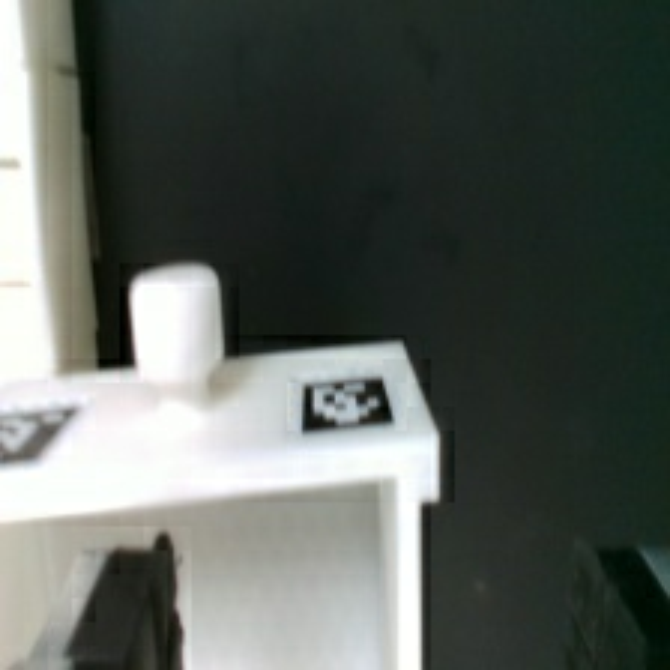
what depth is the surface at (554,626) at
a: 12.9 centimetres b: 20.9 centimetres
b

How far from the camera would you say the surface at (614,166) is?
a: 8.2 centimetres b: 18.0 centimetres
b

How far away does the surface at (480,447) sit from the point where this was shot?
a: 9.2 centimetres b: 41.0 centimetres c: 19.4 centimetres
c

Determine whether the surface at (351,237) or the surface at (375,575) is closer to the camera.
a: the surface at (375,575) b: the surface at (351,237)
a

